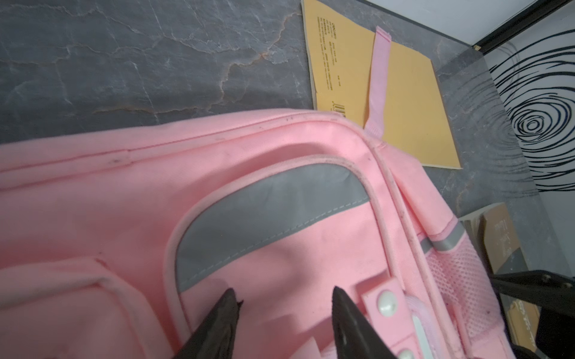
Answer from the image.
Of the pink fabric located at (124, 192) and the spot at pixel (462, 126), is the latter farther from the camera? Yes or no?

Yes.

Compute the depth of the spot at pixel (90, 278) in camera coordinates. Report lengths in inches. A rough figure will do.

3 in.

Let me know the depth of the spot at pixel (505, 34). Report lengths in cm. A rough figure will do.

47 cm.

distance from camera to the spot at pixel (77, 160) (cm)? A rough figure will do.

9 cm.

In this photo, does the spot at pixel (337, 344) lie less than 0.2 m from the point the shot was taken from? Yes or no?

Yes.

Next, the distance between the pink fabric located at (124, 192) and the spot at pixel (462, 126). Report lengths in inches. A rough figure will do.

18 in.

